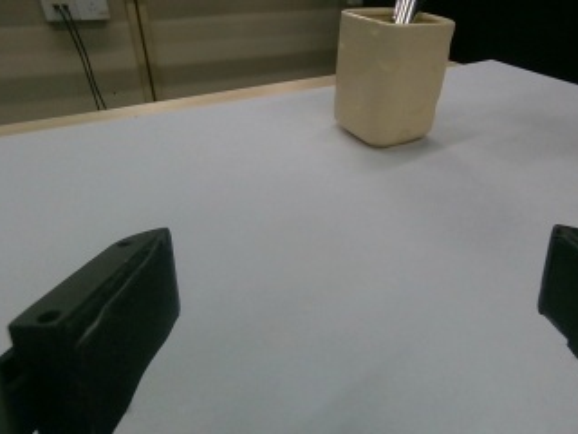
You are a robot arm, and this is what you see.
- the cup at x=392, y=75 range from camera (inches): 12.6
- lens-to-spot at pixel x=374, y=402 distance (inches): 6.6
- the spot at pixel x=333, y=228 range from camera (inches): 10.5
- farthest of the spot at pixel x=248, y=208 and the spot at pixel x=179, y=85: spot at pixel x=179, y=85
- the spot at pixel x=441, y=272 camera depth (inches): 9.2
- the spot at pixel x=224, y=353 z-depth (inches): 7.4
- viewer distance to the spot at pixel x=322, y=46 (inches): 70.9
